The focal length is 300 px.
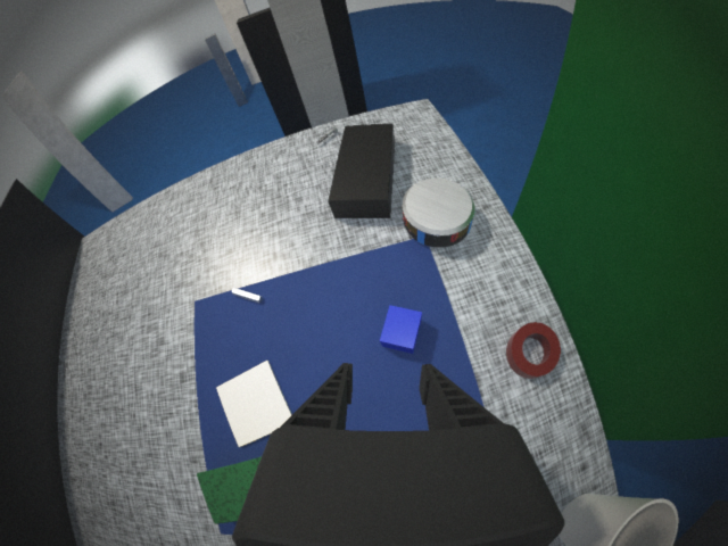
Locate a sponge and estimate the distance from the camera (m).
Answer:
(228, 489), 0.229 m

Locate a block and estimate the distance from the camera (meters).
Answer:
(400,329), 0.286 meters

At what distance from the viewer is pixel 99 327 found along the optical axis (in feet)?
1.251

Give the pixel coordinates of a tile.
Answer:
(254, 404)

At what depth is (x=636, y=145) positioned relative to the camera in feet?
1.156

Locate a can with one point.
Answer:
(438, 212)

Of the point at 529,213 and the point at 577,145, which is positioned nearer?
the point at 577,145

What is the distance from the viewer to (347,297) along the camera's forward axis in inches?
13.28

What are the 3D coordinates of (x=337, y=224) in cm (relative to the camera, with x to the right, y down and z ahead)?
(-3.4, -6.2, 38.6)

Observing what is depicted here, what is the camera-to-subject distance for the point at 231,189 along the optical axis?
45.4 cm

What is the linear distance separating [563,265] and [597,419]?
1.985 ft

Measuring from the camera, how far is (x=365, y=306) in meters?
0.329

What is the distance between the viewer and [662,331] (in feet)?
1.262

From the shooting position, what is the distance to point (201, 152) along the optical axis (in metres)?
1.990

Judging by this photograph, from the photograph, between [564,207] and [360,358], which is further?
[564,207]

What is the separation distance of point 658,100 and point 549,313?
0.416 metres

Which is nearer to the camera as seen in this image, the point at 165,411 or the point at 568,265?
the point at 165,411

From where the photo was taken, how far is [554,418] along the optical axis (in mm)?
244

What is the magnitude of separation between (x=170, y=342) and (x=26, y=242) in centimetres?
44.1

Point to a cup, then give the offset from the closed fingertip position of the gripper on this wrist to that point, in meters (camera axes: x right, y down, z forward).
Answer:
[600,507], offset (0.191, 0.147, -0.008)

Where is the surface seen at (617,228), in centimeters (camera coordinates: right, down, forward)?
(52.9, -9.4, 47.6)

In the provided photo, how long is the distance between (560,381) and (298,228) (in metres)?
0.366

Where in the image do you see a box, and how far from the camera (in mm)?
(364, 173), 369 mm
